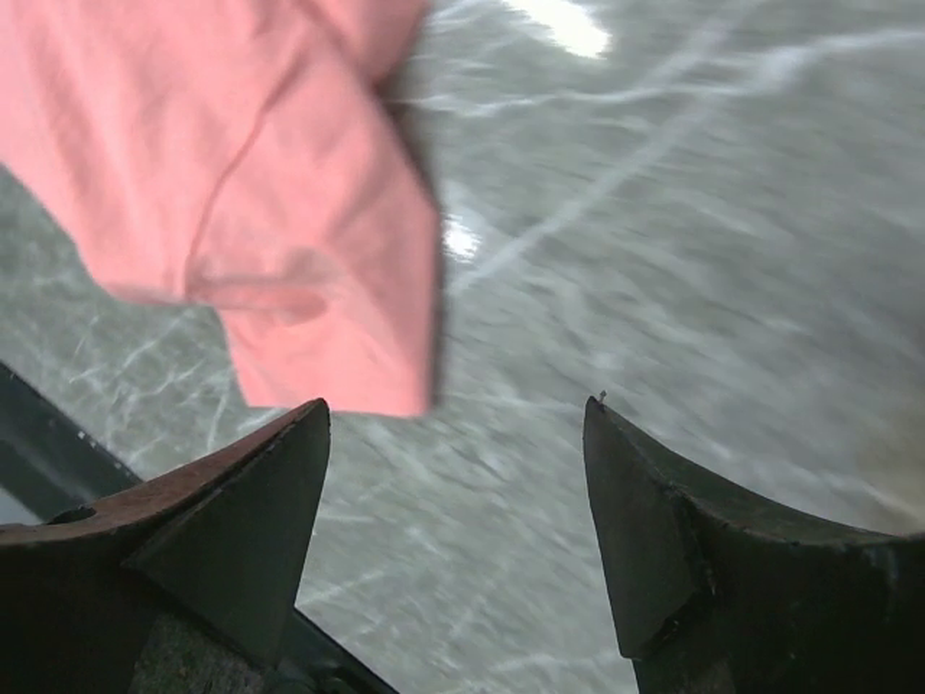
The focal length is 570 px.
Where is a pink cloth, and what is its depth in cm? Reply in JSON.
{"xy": [210, 145], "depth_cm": 24.8}
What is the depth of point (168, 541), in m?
0.072
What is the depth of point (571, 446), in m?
0.294
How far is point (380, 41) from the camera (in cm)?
24.7
